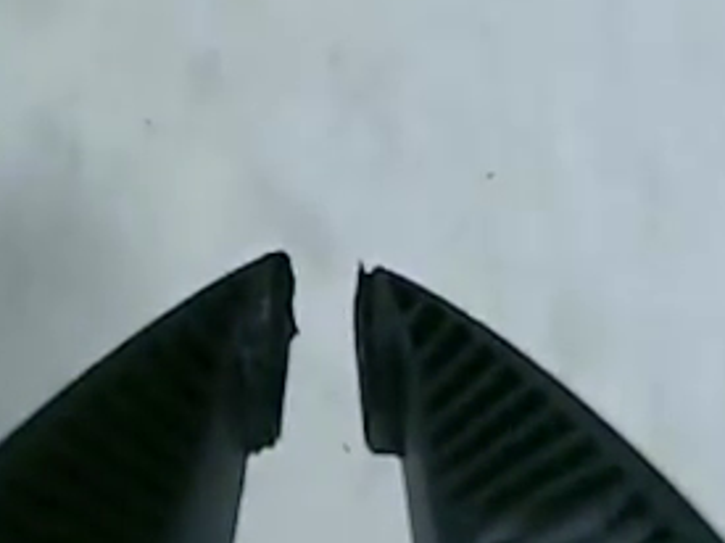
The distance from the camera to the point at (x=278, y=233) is 6.9 inches.
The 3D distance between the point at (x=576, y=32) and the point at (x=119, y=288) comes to 3.5 inches.
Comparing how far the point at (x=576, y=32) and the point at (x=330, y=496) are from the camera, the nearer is the point at (x=330, y=496).
